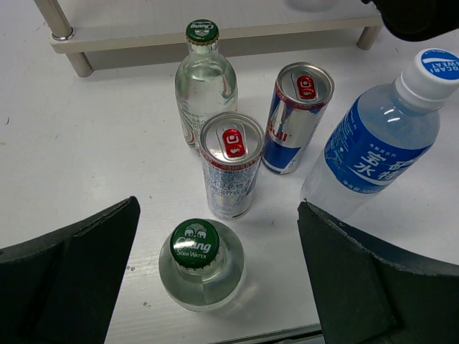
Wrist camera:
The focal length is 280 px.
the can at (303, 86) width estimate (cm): 5
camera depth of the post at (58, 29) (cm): 35
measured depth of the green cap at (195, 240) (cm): 15
